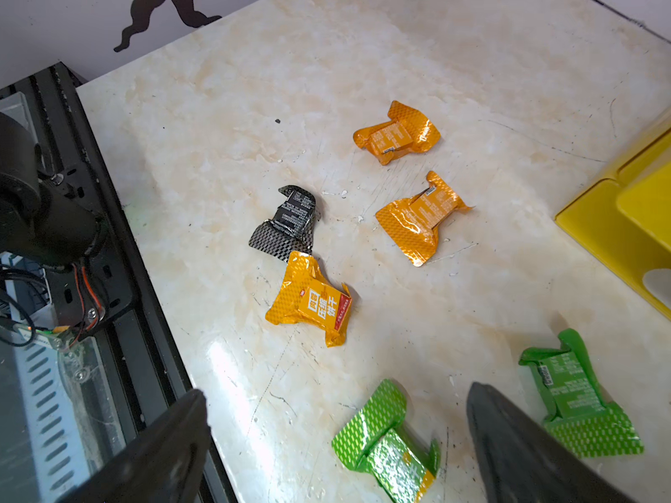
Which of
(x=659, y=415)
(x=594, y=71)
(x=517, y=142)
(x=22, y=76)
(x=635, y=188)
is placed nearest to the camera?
(x=635, y=188)

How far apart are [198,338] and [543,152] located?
0.42m

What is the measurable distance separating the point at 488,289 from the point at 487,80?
0.27 metres

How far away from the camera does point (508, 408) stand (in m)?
0.08

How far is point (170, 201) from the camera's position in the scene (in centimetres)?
33.1

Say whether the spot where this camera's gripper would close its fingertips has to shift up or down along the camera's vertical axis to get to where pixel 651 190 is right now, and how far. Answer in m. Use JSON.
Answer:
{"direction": "up", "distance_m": 0.072}

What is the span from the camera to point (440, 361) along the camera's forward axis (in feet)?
0.83

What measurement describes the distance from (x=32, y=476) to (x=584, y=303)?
0.50 m

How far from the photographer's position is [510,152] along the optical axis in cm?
32.4

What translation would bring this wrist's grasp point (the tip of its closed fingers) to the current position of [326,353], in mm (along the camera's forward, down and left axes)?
(167, 40, 11)

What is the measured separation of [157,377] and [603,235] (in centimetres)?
42.8

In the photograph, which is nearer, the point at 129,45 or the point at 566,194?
the point at 566,194

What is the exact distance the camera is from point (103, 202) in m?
0.33

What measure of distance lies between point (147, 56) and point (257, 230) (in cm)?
34.7

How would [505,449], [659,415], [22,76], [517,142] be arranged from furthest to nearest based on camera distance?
[22,76]
[517,142]
[659,415]
[505,449]

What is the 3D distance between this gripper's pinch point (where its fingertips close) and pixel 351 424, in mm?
157

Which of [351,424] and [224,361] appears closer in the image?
[351,424]

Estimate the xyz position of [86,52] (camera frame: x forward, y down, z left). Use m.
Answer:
(0.439, -0.292, 0.393)

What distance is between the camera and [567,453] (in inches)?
2.59

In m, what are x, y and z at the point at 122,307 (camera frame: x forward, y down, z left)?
(0.280, 0.051, 0.208)

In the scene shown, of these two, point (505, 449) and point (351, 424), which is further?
point (351, 424)

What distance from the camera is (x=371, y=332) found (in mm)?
267

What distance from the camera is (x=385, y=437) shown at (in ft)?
0.73

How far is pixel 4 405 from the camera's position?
26.2cm

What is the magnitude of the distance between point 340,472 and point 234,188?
0.931ft

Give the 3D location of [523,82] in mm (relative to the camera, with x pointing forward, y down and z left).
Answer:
(358, -206, -246)

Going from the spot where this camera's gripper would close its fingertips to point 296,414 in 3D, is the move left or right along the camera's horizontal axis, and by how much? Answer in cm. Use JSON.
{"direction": "left", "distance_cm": 3.5}
